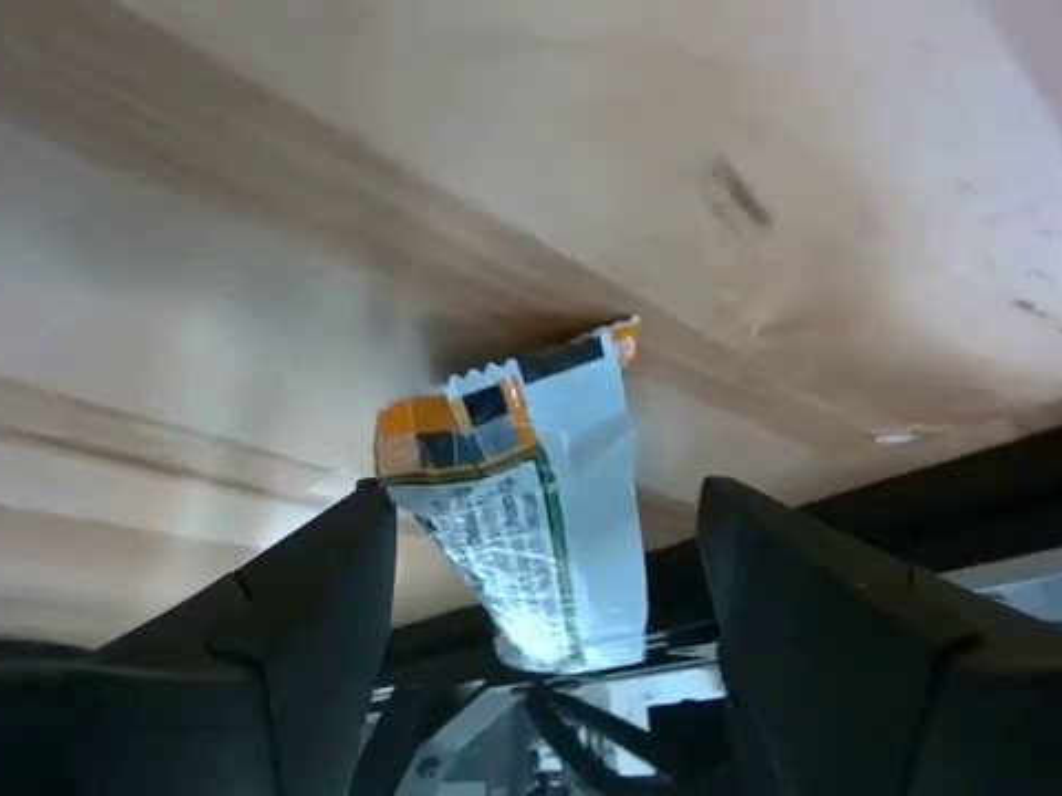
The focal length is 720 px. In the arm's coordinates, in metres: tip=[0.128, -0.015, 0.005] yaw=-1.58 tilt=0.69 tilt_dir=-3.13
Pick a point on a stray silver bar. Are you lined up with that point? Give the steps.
Stray silver bar: at (527, 514)
Going straight down, the gripper lands at: (565, 516)
Gap right in the image ≈ -0.006 m
Gap up in the image ≈ 0.004 m
Image right, in the arm's axes = (cos(yaw), sin(yaw)) = (cos(-1.58), sin(-1.58)) = (-0.009, -1.000)
Image up, in the arm's axes = (-sin(yaw), cos(yaw)) = (1.000, -0.009)
Move = gap right × image right + gap up × image up = -0.006 × (-0.009, -1.000) + 0.004 × (1.000, -0.009) = (0.004, 0.006) m
New position = tip + move = (0.128, -0.015) + (0.004, 0.006) = (0.132, -0.009) m
Distance to move = √(0.004² + 0.006²) = 0.007 m
Lined up (within 0.02 m)? 0.007 < 0.02, so yes
